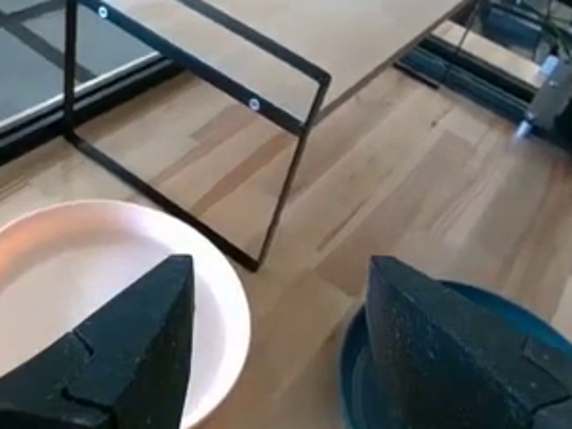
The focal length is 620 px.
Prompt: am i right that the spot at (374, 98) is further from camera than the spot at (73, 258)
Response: yes

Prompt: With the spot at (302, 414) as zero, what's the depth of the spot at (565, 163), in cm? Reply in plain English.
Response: The spot at (565, 163) is 31.1 centimetres farther back.

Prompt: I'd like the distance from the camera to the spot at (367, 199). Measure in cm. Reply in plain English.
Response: 56.9 centimetres from the camera.

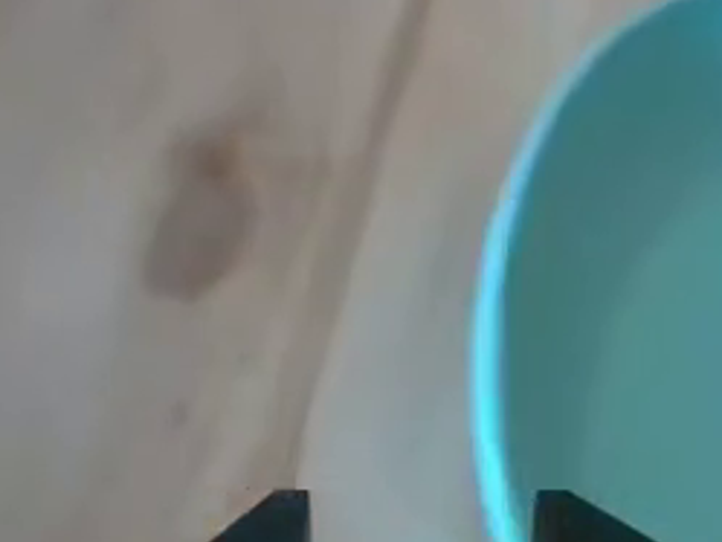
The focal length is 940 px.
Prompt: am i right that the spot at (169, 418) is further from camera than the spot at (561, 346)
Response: no

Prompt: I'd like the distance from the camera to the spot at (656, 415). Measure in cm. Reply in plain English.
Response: 20.8 centimetres from the camera.

